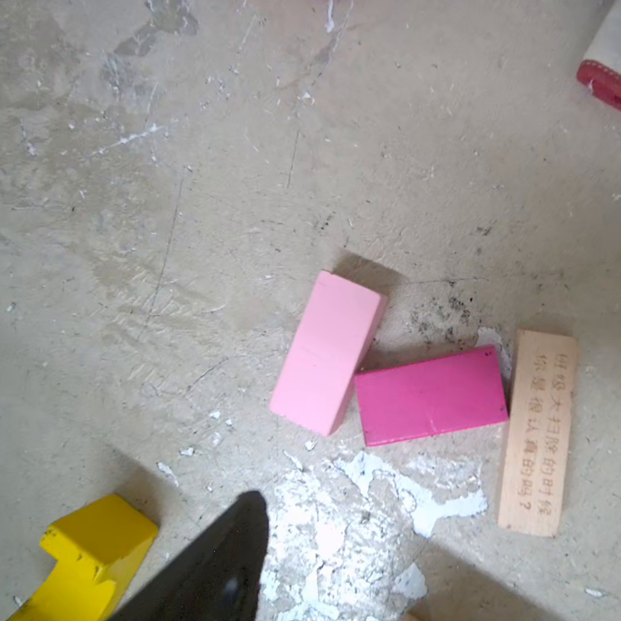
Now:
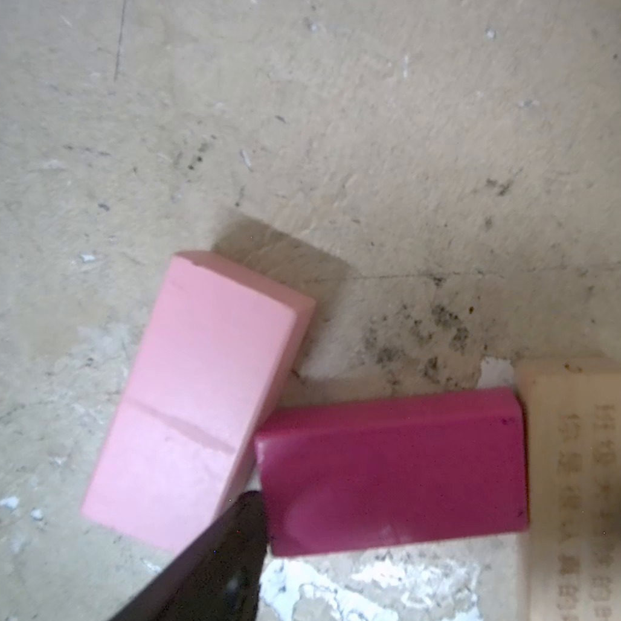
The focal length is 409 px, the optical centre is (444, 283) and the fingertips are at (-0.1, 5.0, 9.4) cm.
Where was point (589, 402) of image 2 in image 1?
[552, 350]
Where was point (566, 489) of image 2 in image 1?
[534, 399]
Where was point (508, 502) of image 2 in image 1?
[494, 404]
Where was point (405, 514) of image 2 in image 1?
[437, 414]
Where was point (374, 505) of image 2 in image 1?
[420, 408]
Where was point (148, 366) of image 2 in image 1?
[305, 329]
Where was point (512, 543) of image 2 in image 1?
[500, 441]
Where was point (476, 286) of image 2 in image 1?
[473, 286]
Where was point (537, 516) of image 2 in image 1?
[514, 413]
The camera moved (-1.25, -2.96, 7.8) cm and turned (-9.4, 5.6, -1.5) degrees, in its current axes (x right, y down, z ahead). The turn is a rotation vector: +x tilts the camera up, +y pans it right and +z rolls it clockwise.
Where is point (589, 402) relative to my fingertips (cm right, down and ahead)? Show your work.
In image 1: (552, 350)
Lens distortion: small
Without the rotation = (552, 350) rotated by (9.4, -5.6, 1.5) degrees = (508, 284)
Shift in y = 284 - 402 = -118 px
Pixels from centre = 284 - 283 = 1 px
Depth = (focal length · move down - pixels from centre · move ahead) / shift = (409 · (-2.96) - 1 · 7.8) / (-118) = (-1210.64 - 7.8) / (-118) = -1218.44 / (-118) = 10.3 cm
Right of the camera ≈ 3.7 cm
Down from the camera ≈ 2.8 cm
Offset = (right, down, depth) - fingertips = (3.7, 2.8, 10.3) - (-0.1, 5.0, 9.4) = (3.8, -2.2, 0.9) cm
Between the fingers? no
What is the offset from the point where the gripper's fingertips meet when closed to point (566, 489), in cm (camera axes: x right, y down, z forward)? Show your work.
In image 1: (534, 399)
Lens distortion: small
Without the rotation = (534, 399) rotated by (9.4, -5.6, 1.5) degrees = (489, 330)
Shift in y = 330 - 489 = -159 px
Pixels from centre = 330 - 283 = 47 px
Depth = (focal length · move down - pixels from centre · move ahead) / shift = (409 · (-2.96) - 47 · 7.8) / (-159) = (-1210.64 - 366.6) / (-159) = -1577.24 / (-159) = 9.9 cm
Right of the camera ≈ 3.0 cm
Down from the camera ≈ 4.7 cm
Offset = (right, down, depth) - fingertips = (3.0, 4.7, 9.9) - (-0.1, 5.0, 9.4) = (3.1, -0.3, 0.5) cm
Between the fingers? maybe
